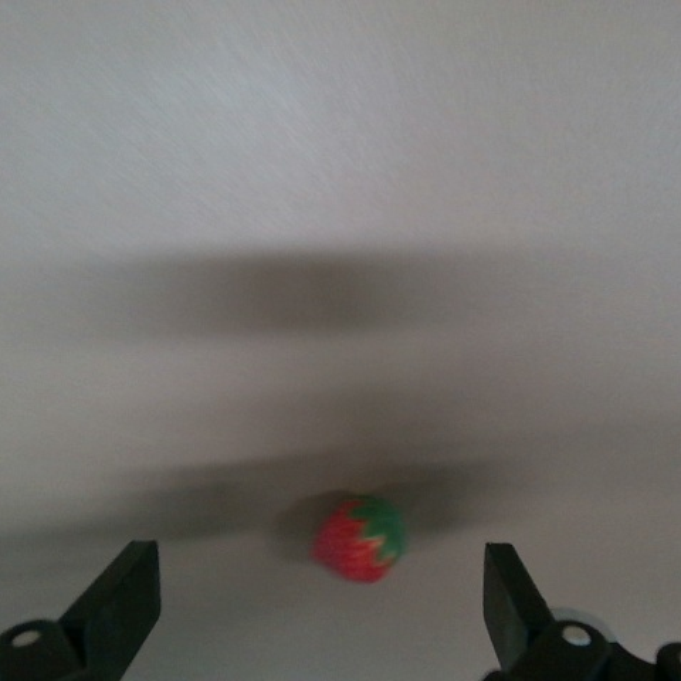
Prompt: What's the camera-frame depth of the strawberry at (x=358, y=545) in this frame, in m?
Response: Around 0.20 metres.

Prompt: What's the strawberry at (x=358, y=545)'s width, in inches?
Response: Around 1 inch.

